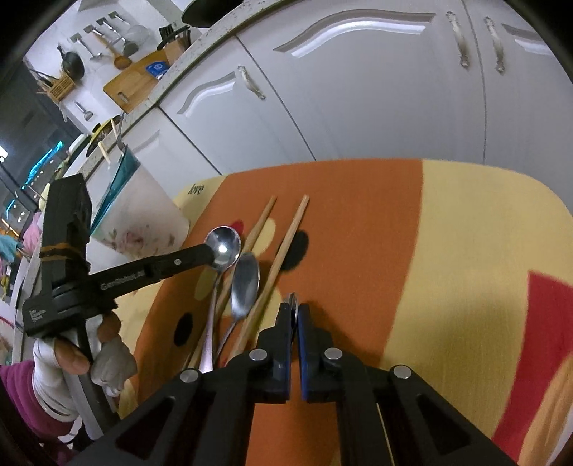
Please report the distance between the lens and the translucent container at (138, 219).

About 20.9 cm.

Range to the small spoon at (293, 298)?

About 12.8 cm.

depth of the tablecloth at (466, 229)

About 10.8 cm.

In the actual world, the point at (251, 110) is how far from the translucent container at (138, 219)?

About 44.6 cm.

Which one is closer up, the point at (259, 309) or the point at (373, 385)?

The point at (373, 385).

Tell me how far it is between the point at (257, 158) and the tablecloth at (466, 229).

About 67.8 cm.

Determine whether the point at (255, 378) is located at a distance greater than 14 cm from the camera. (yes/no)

No.

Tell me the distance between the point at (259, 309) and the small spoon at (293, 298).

About 3.7 cm.

